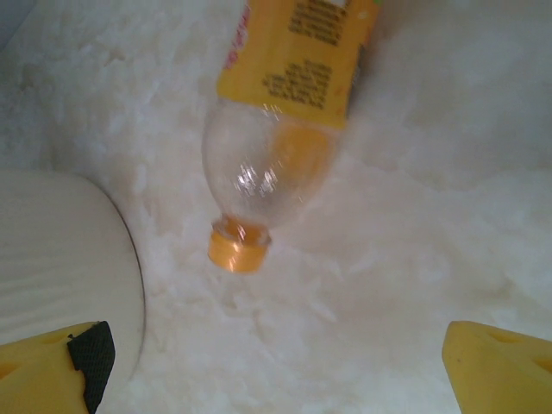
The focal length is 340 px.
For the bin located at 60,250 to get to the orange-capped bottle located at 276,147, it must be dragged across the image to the right.
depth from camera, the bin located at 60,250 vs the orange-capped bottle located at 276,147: farther
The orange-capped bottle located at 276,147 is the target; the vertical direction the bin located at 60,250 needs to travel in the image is up.
